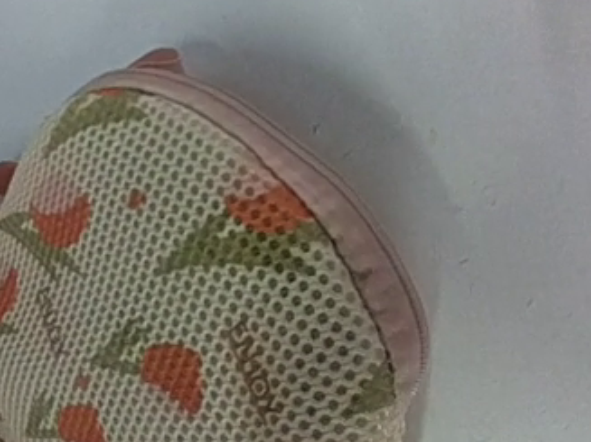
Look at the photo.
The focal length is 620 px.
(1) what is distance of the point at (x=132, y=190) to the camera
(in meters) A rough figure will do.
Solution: about 0.16 meters
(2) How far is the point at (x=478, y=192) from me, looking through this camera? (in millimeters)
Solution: about 167 millimeters
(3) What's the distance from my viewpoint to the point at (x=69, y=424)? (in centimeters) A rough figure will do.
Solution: about 17 centimeters
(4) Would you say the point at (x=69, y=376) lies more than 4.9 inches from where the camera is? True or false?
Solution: true
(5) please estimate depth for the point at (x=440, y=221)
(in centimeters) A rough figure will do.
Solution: about 17 centimeters
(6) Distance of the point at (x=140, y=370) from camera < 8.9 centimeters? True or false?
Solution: false
